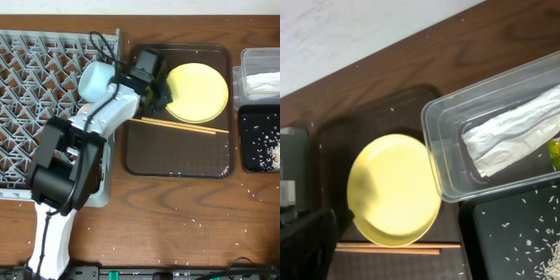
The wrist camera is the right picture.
spatial distance point 435,177 to the plate at pixel 394,191 = 16.0 centimeters
Euclidean distance point 440,173 to point 391,140 = 17.1 centimeters
point 446,195 vs the plate at pixel 394,191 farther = the plate at pixel 394,191
